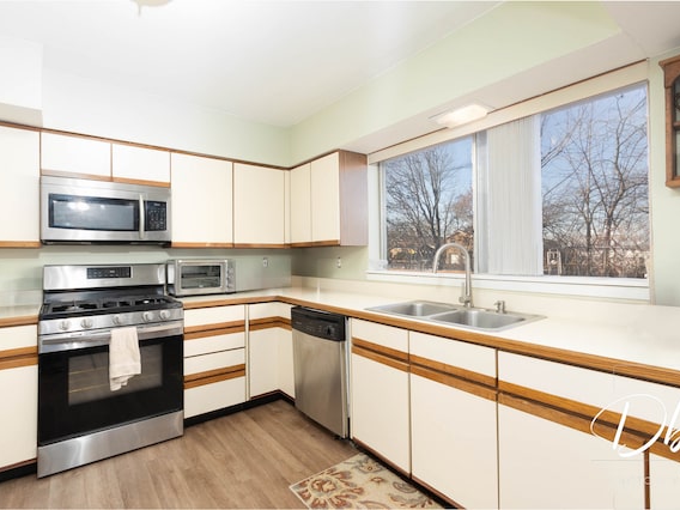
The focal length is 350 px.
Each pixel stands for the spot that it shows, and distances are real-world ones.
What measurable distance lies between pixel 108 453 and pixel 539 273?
2.82 meters

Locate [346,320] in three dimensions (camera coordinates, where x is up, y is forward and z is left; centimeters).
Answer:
(-42, 229, -4)

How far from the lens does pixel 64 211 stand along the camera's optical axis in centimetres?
242

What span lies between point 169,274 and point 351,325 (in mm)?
1627

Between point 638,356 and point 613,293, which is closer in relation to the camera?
point 638,356

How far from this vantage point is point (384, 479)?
1.98 meters

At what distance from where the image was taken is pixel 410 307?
249 cm

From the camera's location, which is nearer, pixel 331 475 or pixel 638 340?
pixel 638 340

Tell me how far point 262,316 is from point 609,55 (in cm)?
268

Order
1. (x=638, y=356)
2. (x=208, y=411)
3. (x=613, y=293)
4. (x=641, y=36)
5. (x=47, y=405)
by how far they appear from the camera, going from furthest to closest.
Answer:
(x=208, y=411) > (x=47, y=405) > (x=613, y=293) > (x=641, y=36) > (x=638, y=356)

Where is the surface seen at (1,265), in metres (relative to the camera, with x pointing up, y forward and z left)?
(-0.07, 2.42, 2.31)

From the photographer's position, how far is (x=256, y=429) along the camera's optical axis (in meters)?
2.56

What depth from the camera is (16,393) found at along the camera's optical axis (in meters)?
1.97

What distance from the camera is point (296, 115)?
3.32 m

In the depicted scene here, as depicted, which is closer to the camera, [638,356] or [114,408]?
[638,356]

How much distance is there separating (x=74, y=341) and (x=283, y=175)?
222 centimetres

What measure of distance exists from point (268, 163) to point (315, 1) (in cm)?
186

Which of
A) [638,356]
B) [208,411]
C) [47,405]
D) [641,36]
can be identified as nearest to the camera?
[638,356]

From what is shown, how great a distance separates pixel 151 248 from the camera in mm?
3012

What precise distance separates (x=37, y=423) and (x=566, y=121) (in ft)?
11.3

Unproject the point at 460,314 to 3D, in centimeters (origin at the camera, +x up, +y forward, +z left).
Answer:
(-37, 220, -75)

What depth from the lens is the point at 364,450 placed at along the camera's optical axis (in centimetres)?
225

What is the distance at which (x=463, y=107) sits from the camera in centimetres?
212
